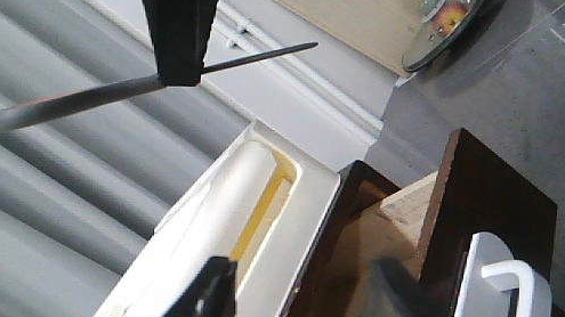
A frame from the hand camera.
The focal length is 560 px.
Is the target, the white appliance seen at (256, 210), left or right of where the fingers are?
left
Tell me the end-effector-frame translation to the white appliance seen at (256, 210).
24 mm left, 91 mm down, 210 mm forward
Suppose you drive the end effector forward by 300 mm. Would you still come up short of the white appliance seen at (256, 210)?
no
